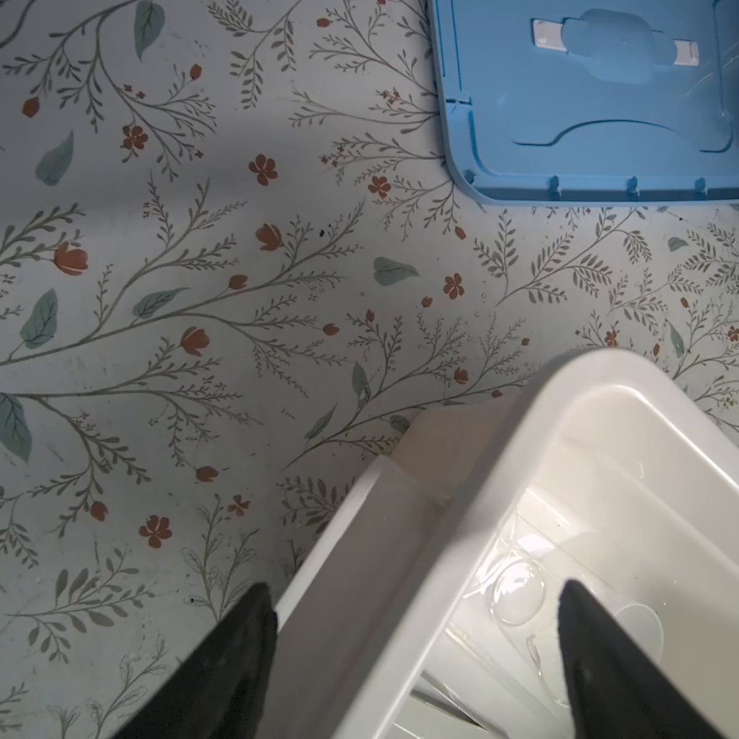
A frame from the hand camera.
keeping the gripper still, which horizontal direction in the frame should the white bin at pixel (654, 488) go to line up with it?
left

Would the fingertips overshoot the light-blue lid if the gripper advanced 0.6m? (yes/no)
yes

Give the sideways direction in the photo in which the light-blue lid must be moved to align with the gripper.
left

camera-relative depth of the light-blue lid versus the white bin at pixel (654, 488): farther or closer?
farther

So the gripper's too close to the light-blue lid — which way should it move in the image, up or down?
down

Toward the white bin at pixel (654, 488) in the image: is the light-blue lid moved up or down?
down

